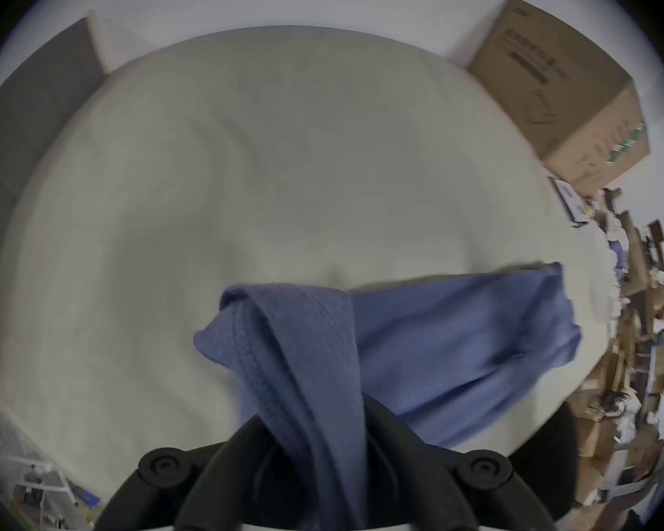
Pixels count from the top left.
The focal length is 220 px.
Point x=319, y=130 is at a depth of 24.8 cm.
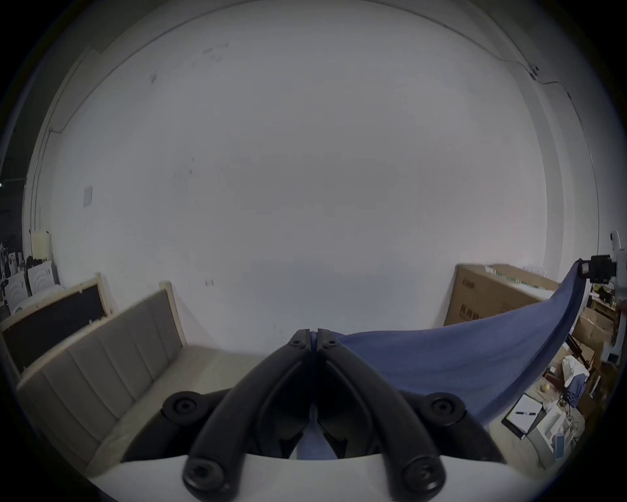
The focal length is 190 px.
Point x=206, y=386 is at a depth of 57.3 cm.
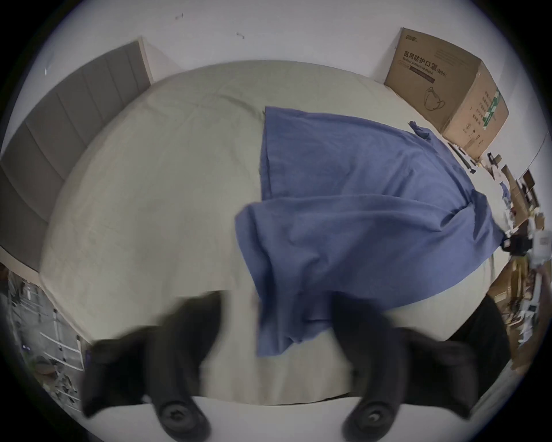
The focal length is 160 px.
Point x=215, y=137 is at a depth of 23.2 cm.
